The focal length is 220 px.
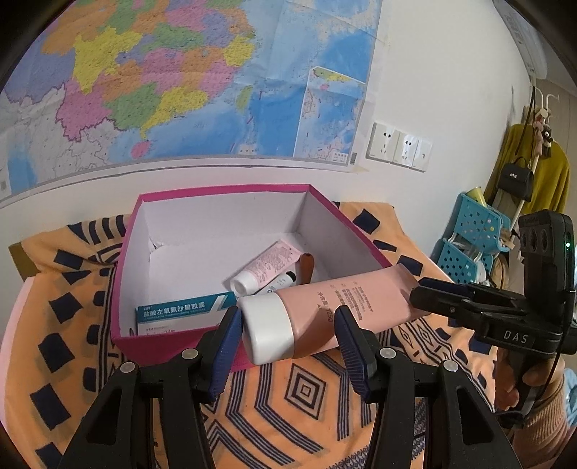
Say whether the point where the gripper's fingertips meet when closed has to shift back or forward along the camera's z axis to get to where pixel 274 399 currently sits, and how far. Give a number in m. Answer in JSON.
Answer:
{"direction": "forward", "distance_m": 0.066}

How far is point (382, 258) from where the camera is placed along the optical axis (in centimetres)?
25.6

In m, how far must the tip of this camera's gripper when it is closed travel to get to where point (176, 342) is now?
0.088

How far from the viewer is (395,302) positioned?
0.153 m

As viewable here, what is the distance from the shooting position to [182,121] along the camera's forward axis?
274mm

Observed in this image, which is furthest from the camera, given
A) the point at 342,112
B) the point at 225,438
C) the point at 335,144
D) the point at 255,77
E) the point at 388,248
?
the point at 388,248

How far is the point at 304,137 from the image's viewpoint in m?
0.370

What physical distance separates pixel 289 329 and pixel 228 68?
366 mm

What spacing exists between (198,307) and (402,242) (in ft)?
1.548

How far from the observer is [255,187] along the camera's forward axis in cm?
34.3

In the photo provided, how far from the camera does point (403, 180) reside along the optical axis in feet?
1.722

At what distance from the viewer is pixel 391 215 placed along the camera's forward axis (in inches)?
20.70

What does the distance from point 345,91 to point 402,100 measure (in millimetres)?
167

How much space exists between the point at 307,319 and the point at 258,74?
1.188 ft

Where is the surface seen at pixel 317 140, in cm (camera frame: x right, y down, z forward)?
(5.3, -21.5, 38.2)

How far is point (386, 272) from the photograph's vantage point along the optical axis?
17.3 cm

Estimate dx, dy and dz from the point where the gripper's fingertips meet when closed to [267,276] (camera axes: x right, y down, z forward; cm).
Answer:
(-3.1, -0.3, 17.5)

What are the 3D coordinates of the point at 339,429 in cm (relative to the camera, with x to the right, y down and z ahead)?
(5.3, 18.3, 17.5)

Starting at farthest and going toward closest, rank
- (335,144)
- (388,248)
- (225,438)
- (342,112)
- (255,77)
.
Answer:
(388,248), (335,144), (342,112), (255,77), (225,438)

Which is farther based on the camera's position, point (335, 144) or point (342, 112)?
point (335, 144)

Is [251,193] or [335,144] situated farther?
[335,144]

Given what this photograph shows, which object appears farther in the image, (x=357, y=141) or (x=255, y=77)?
(x=357, y=141)

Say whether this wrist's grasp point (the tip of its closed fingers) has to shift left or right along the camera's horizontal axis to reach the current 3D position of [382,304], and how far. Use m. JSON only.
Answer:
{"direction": "right", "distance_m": 0.067}

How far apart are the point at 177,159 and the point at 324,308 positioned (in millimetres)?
331

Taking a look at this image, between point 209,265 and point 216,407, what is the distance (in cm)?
21.3

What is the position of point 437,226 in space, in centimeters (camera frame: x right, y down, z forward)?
(58.8, -10.9, 73.5)

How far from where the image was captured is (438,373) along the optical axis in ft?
0.198
